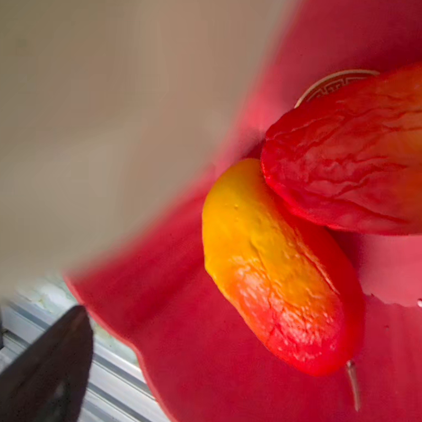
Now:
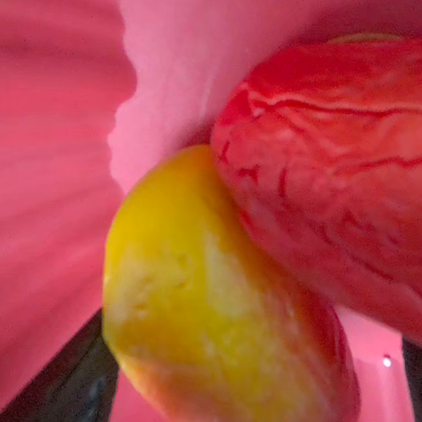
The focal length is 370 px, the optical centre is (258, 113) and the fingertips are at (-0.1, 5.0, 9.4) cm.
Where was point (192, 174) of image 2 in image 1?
[244, 172]
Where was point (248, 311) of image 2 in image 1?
[272, 232]
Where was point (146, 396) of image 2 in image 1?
[223, 289]
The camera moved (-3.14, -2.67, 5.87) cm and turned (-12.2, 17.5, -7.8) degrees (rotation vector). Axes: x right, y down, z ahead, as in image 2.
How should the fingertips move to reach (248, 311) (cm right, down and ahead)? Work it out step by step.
Match in image 1: (272, 232)
Lens distortion: small
Without the rotation = (272, 232) rotated by (12.2, -17.5, 7.8) degrees = (147, 145)
Shift in y = 145 − 311 = -166 px
Pixels from centre = 145 − 113 = 32 px
Depth = (focal length × move down − pixels from centre × move ahead) ÷ shift = (370 × (-2.67) − 32 × 5.87) ÷ (-166) = (-987.9 − 187.84) ÷ (-166) = -1175.74 ÷ (-166) = 7.1 cm
Right of the camera ≈ -0.2 cm
Down from the camera ≈ 3.6 cm
From the fingertips = (right, down, depth) − fingertips = (-0.2, 3.6, 7.1) − (-0.1, 5.0, 9.4) = (-0.1, -1.4, -2.3) cm
Would the fingertips close on that exact spot? no
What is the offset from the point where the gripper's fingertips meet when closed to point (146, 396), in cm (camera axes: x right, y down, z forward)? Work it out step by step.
Match in image 1: (223, 289)
Lens distortion: small
Without the rotation = (223, 289) rotated by (12.2, -17.5, 7.8) degrees = (90, 196)
Shift in y = 196 − 396 = -200 px
Pixels from centre = 196 − 113 = 83 px
Depth = (focal length × move down − pixels from centre × move ahead) ÷ shift = (370 × (-2.67) − 83 × 5.87) ÷ (-200) = (-987.9 − 487.21) ÷ (-200) = -1475.11 ÷ (-200) = 7.4 cm
Right of the camera ≈ -2.3 cm
Down from the camera ≈ 5.3 cm
From the fingertips = (right, down, depth) − fingertips = (-2.3, 5.3, 7.4) − (-0.1, 5.0, 9.4) = (-2.2, 0.3, -2.0) cm
Would the fingertips close on that exact spot? maybe
